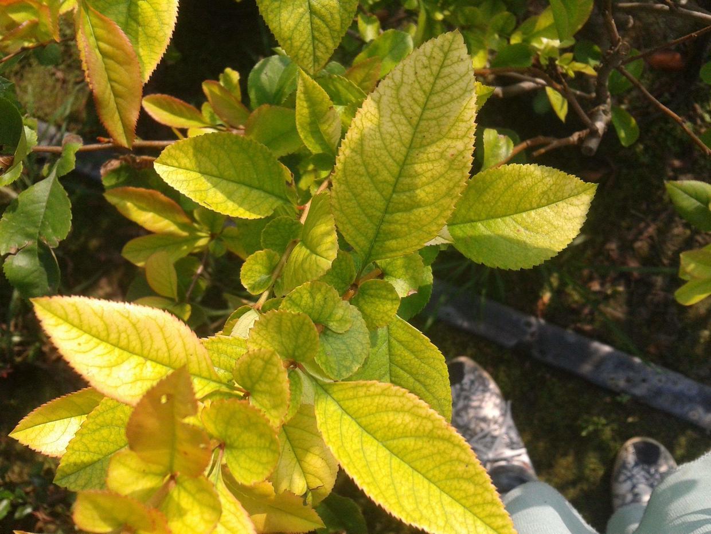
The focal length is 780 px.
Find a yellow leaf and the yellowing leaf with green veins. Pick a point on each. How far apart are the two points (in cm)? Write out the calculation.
Yellow leaf: pixel (123, 345), depth ≈ 26.9 cm
Yellowing leaf with green veins: pixel (407, 152), depth ≈ 28.4 cm
Offset across the image ≈ 12.0 cm
Depth offset = 28.4 − 26.9 = 1.5 cm
Distance = √(offset across the image² + depth offset²) = √(12.0² + 1.5²) = 12.1 cm
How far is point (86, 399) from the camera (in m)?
0.309
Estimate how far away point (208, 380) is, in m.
0.280
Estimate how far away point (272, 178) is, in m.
0.340
